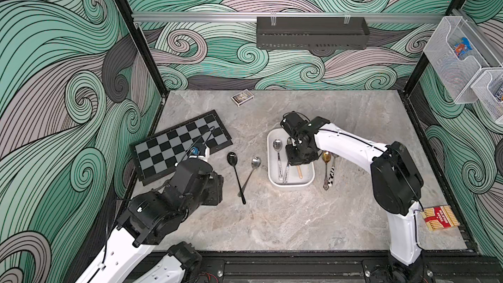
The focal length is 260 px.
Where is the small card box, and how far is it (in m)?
(241, 97), 1.191 m
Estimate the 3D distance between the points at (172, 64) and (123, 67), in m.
0.24
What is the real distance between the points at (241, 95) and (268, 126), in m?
0.21
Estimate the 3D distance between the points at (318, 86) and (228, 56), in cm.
45.7
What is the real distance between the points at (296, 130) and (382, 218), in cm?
44.0
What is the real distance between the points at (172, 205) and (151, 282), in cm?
22.3
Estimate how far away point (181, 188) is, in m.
0.49
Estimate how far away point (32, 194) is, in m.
0.59
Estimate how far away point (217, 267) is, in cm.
75.5
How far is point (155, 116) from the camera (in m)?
1.21
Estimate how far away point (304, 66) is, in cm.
118.8
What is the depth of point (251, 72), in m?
1.19
